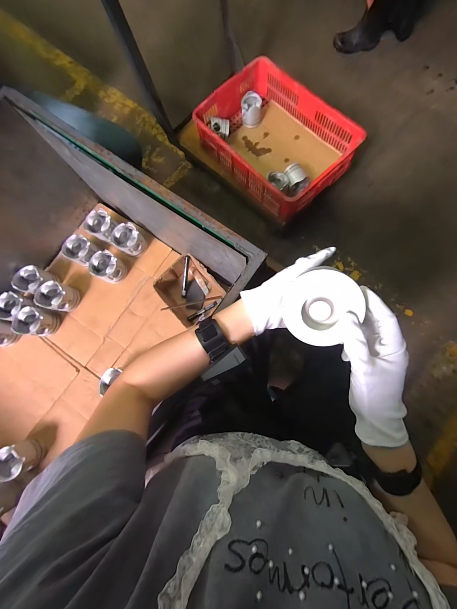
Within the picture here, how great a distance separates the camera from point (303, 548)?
0.19 meters

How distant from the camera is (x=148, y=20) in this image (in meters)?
1.49

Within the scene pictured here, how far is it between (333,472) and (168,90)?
187.1 cm

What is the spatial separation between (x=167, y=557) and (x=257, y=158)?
1281 mm

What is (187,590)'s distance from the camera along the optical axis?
13.9cm

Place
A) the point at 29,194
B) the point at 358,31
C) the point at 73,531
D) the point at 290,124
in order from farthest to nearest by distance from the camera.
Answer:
the point at 358,31 > the point at 290,124 > the point at 29,194 > the point at 73,531

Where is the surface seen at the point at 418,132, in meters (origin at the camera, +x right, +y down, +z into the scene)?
(0.962, -0.865, 1.184)

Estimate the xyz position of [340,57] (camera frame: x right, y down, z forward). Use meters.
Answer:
(0.616, -1.351, 1.314)

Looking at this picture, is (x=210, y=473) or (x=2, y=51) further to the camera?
(x=2, y=51)

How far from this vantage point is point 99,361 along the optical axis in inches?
31.81

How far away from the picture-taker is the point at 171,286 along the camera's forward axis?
87.8 cm

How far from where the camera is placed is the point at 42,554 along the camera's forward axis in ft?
0.47

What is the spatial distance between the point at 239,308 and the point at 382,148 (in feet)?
4.63

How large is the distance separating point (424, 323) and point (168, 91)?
72.09 inches

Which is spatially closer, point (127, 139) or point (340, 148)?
point (127, 139)

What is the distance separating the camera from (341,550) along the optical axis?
191 millimetres

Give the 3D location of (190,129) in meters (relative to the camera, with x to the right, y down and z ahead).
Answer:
(-0.169, -0.787, 1.090)

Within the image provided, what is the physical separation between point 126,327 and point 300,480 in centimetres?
73.6

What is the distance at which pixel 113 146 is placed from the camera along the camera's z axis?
856mm

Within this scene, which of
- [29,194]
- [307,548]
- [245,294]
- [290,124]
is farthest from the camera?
[290,124]

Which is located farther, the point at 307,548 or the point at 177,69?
the point at 177,69

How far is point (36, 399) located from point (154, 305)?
20.39 inches

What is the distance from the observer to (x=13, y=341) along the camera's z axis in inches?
32.68
